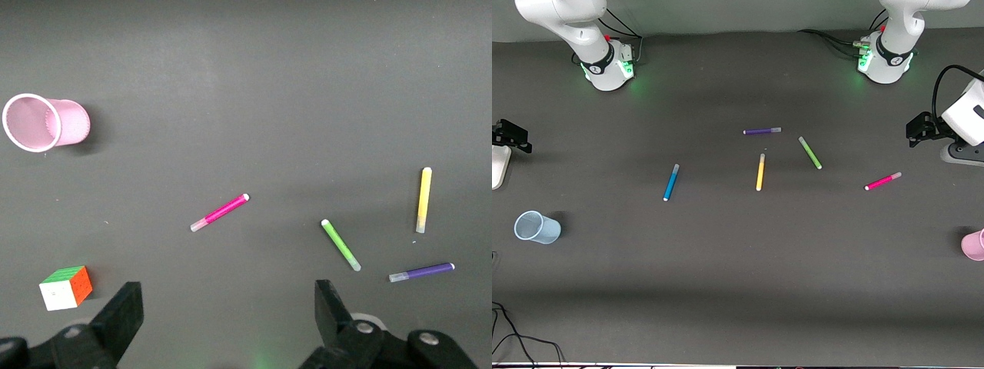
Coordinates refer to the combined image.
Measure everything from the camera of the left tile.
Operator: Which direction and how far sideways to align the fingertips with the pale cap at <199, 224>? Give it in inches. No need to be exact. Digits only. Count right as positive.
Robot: -3
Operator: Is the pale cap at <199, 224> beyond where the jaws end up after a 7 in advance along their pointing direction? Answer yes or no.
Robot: yes
